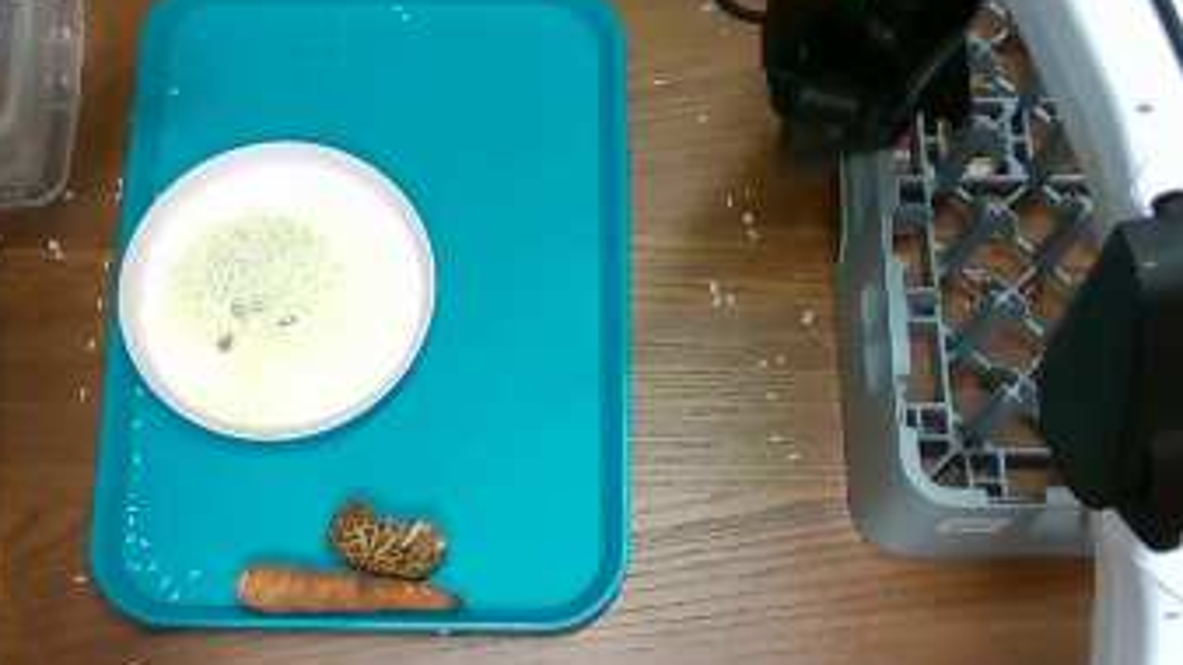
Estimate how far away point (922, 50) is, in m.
0.738
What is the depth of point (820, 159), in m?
0.827
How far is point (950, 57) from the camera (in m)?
0.787
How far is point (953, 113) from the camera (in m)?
0.767
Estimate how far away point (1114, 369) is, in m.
0.531
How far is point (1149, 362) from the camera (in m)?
0.519
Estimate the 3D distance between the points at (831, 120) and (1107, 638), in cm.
27.2
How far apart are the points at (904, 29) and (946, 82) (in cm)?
6.3
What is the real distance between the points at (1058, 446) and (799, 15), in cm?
27.0
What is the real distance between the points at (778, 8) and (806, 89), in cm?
4.5
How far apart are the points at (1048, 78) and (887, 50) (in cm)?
15.1
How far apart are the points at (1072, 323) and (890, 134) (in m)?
0.239
